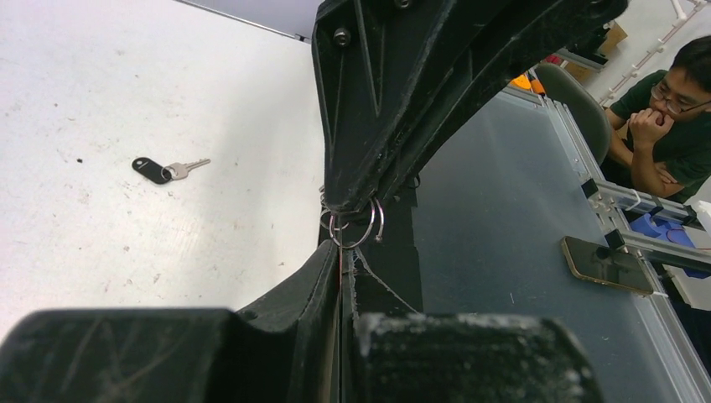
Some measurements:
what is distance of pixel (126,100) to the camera Approximately 470 mm.
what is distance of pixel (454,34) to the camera Approximately 115 mm.
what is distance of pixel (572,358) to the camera Approximately 31 mm.
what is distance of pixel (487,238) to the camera Approximately 536 mm.
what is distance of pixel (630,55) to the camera Approximately 2092 mm.
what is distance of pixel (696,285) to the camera Approximately 1741 mm.
